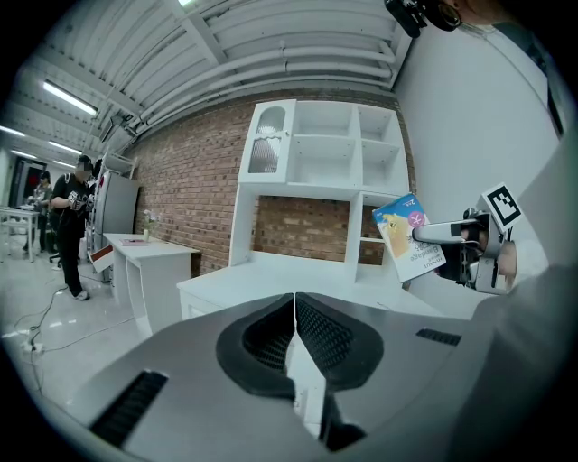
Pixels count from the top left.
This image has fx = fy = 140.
I'd like the distance from the camera to point [400, 121]. In cm, please. 90.9 centimetres
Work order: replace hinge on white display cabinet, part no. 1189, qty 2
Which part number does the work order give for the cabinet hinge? The part number given for the hinge is 1189.
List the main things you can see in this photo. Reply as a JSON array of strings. ["white cabinet with shelves", "brick wall", "white desk", "people", "gripper", "blue, white and yellow package", "black and white square marker", "ceiling pipes", "ceiling lights", "cables on the floor"]
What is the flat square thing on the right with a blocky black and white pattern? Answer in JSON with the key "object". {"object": "fiducial marker"}
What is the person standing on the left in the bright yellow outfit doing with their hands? The outfit is black; they're holding something.
